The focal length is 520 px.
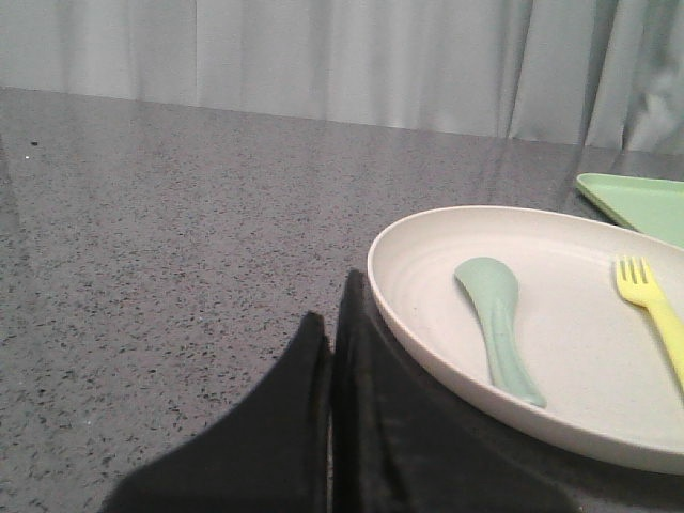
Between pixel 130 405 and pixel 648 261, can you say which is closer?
pixel 130 405

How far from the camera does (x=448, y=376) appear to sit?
0.222 meters

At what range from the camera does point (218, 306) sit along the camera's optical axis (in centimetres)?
28.4

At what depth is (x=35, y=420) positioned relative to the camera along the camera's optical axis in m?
0.200

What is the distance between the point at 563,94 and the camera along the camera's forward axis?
2.378 ft

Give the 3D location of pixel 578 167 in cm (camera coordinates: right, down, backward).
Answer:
(28.4, -7.9, -63.5)

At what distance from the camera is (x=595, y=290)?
0.338 metres

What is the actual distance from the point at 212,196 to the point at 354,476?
1.247 ft

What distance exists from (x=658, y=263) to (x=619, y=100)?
0.468m

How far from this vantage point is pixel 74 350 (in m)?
0.240

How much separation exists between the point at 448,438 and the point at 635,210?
1.633 feet

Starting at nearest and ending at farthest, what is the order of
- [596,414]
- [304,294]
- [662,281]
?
[596,414], [304,294], [662,281]

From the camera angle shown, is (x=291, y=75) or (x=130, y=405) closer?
(x=130, y=405)

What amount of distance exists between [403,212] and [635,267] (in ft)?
0.573

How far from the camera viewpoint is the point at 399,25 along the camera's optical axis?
0.700 m

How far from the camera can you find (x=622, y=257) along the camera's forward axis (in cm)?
35.7

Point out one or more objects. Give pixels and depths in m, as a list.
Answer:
- grey-green spoon (497, 332): 0.274 m

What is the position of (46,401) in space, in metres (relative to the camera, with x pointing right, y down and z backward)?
(-0.118, 0.067, -0.210)
